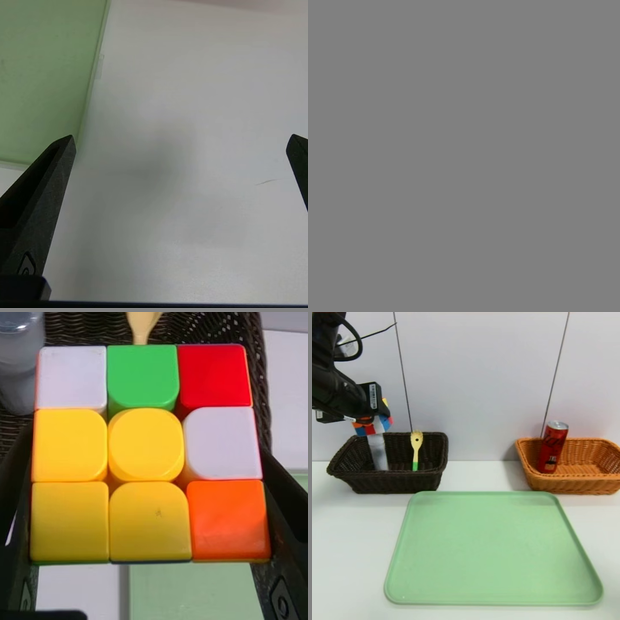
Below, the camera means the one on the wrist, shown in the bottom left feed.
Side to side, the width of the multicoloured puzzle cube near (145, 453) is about sixty-one millimetres.
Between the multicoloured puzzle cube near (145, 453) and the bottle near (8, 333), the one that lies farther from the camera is the bottle.
